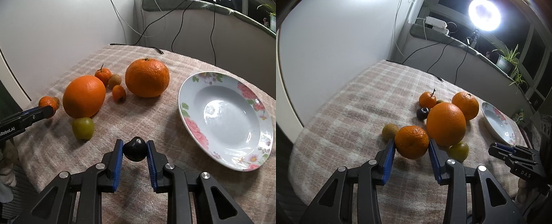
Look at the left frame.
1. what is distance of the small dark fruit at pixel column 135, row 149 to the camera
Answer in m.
That's 0.109 meters.
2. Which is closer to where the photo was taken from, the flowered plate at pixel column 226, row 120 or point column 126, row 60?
The flowered plate at pixel column 226, row 120 is closer to the camera.
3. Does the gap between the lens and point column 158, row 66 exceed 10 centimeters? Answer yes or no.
Yes.
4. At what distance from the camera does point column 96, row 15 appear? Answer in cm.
The camera is 33.1 centimeters from point column 96, row 15.
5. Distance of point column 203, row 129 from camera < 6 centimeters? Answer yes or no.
No.
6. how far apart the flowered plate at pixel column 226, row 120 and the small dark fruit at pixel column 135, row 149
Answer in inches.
They're about 5.9 inches apart.
